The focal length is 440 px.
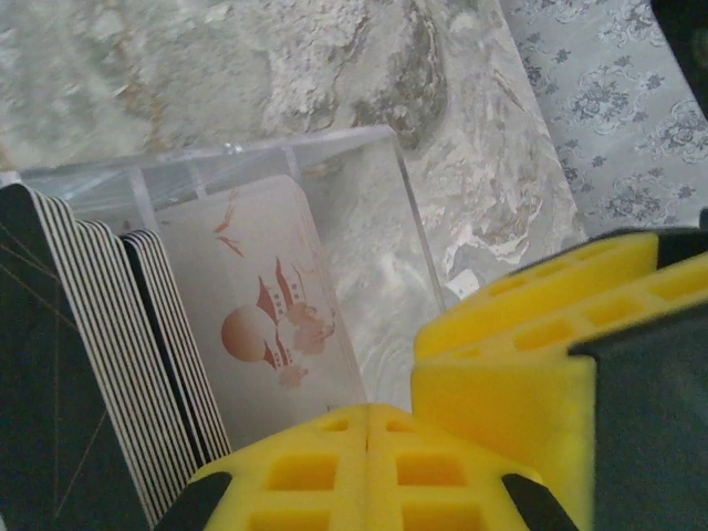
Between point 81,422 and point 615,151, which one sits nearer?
point 81,422

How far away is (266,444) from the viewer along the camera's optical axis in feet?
0.235

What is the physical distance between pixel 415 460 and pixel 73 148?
4.71 inches

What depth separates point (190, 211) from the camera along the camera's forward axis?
5.51 inches

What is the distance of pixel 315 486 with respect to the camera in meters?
0.071

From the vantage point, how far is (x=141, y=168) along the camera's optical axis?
0.131 metres

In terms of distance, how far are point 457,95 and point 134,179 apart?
21.9cm

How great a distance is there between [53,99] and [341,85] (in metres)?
0.120

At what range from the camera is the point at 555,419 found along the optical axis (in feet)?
0.203

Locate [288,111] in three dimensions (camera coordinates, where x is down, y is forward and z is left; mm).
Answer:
(-63, 177, 29)

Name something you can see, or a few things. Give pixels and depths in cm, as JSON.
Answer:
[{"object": "red balloon", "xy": [266, 321], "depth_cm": 15.4}]

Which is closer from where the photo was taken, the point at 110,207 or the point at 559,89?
the point at 110,207

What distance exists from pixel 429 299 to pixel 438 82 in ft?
0.454

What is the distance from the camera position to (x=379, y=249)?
20.4 cm

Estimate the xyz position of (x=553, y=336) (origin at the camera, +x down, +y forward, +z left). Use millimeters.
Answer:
(12, 76, -34)

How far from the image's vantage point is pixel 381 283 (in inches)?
7.92

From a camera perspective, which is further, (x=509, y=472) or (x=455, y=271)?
(x=455, y=271)

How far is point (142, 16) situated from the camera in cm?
13.9
